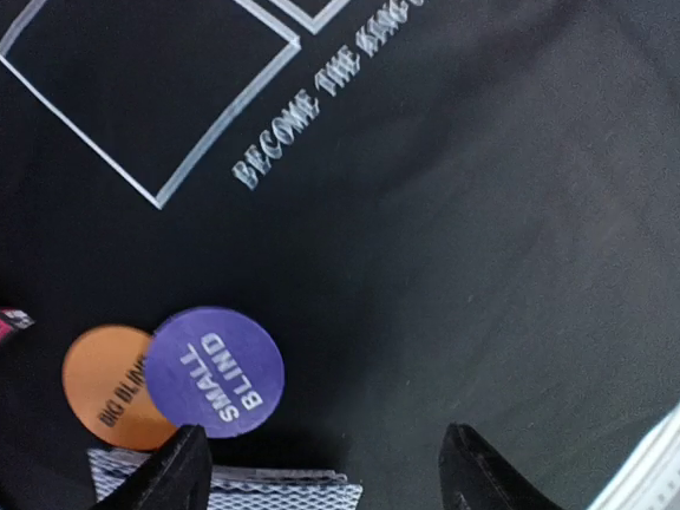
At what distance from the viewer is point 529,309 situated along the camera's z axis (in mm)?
139

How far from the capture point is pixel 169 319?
0.397ft

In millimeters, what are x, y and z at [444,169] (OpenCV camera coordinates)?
(35, -28, 128)

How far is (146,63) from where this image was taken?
110 mm

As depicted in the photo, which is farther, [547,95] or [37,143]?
[547,95]

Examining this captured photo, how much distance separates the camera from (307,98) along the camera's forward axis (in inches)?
4.67

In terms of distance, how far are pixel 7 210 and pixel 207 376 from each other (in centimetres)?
9.3

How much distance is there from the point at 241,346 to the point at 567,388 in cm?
13.4

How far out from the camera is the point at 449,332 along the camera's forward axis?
135 millimetres

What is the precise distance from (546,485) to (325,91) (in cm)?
19.6

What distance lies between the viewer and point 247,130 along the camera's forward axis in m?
0.117

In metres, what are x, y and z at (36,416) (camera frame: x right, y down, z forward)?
(-0.118, 0.065, 0.118)

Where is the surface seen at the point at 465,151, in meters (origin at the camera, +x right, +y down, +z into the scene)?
(0.042, -0.034, 0.128)

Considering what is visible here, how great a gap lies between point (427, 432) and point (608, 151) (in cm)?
13.3

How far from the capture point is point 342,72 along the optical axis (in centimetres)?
11.9

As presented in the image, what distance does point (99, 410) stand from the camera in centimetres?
12.0

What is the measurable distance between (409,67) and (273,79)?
45mm

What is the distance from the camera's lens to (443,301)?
13.4 centimetres

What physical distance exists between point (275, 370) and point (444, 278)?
64mm

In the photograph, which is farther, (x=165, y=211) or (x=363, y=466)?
(x=363, y=466)
